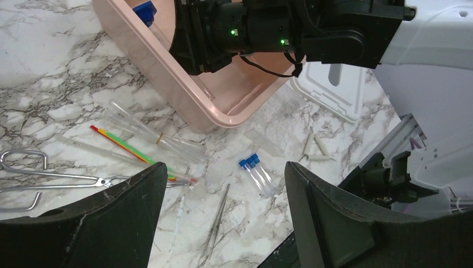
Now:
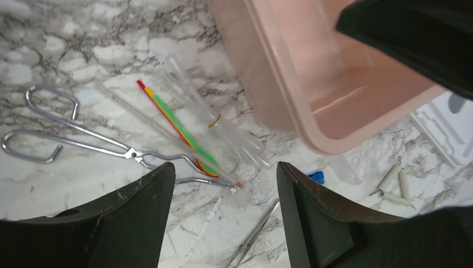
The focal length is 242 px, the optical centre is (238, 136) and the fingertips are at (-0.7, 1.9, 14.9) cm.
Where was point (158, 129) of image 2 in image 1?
[118, 157]
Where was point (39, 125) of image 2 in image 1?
[16, 181]
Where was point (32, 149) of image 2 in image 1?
[14, 202]
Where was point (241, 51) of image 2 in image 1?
[165, 84]
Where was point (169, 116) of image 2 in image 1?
[124, 145]
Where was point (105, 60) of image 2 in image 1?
[60, 118]
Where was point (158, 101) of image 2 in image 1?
[112, 136]
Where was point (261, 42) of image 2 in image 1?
[173, 76]
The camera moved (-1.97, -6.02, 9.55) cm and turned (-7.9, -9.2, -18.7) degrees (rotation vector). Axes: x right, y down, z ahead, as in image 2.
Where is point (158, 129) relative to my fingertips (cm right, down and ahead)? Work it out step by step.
Match in image 1: (118, 157)
Lens distortion: small
With the camera's turn undone = (118, 157) rotated by (7.9, 9.2, 18.7) degrees = (167, 92)
Shift in y = 92 − 129 = -37 px
Pixels from centre = 92 − 136 = -44 px
Depth = (focal length × move down − pixels from centre × move ahead) ÷ shift = (242 × (-6.02) − (-44) × 9.55) ÷ (-37) = (-1456.84 − (-420.2)) ÷ (-37) = -1036.64 ÷ (-37) = 28.0 cm
Right of the camera = (x − centre x) × depth ÷ focal length = (158 − 238) × 28.0 ÷ 242 = -9.3 cm
Down from the camera = (y − centre y) × depth ÷ focal length = (129 − 136) × 28.0 ÷ 242 = -0.8 cm
Offset = (right, down, depth) − fingertips = (-9.3, -0.8, 28.0) − (-0.7, 1.9, 14.9) = (-8.6, -2.7, 13.1) cm
Between the fingers? no
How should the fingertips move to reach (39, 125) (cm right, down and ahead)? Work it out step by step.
Match in image 1: (16, 181)
Lens distortion: small
With the camera's turn undone = (16, 181) rotated by (7.9, 9.2, 18.7) degrees = (81, 85)
Shift in x = 81 − 39 = 42 px
Pixels from centre = 81 − 238 = -157 px
Depth = (focal length × move right − pixels from centre × move ahead) ÷ shift = (242 × (-1.97) − (-157) × 9.55) ÷ 42 = (-476.74 − (-1499.35)) ÷ 42 = 1022.61 ÷ 42 = 24.3 cm
Right of the camera ≈ -20.3 cm
Down from the camera ≈ -1.2 cm
Offset = (right, down, depth) − fingertips = (-20.3, -1.2, 24.3) − (-0.7, 1.9, 14.9) = (-19.6, -3.1, 9.4) cm
Between the fingers? no
